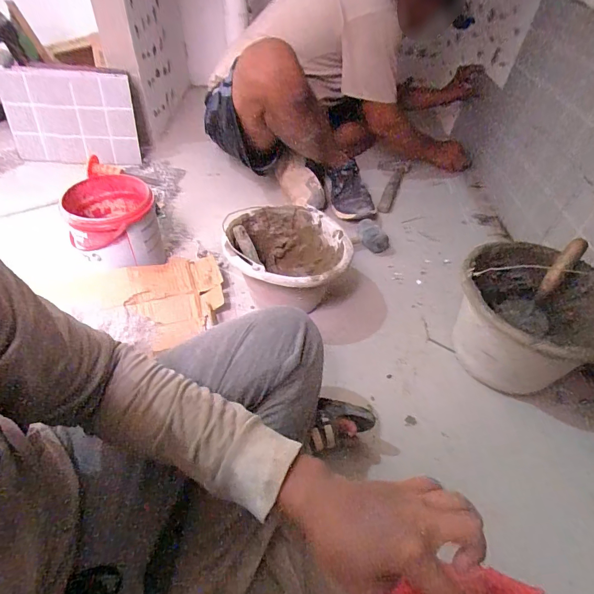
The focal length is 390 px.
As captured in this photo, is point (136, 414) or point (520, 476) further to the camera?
point (520, 476)

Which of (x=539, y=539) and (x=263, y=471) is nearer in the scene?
(x=263, y=471)

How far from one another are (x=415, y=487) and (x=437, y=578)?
0.234ft

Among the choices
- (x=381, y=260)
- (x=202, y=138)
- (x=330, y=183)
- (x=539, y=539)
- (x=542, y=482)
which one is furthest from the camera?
(x=202, y=138)

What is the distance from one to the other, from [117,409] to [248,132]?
35.53 inches

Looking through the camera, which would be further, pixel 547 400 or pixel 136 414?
pixel 547 400

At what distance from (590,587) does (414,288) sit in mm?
606

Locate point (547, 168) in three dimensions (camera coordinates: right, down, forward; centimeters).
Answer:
(66.0, -33.8, 102.2)

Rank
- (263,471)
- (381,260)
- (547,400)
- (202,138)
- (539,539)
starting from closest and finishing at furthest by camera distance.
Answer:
(263,471), (539,539), (547,400), (381,260), (202,138)

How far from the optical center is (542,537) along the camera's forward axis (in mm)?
580

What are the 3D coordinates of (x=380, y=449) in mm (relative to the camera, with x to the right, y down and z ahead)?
(145, 267, 678)

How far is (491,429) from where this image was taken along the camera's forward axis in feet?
2.322

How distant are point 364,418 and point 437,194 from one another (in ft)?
3.024

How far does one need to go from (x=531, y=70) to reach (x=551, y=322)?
0.839 meters

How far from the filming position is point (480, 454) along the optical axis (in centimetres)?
67.5

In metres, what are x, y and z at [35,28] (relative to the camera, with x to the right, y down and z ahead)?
(-0.879, -0.905, 1.306)

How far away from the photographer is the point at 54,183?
124.0 centimetres

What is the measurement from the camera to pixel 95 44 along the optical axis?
1.282 metres

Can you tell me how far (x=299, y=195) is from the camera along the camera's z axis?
1.117 m

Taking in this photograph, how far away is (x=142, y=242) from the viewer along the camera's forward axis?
0.820 metres

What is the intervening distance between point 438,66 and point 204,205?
1.180 m

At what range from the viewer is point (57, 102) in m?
1.102

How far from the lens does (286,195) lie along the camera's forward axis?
46.12 inches
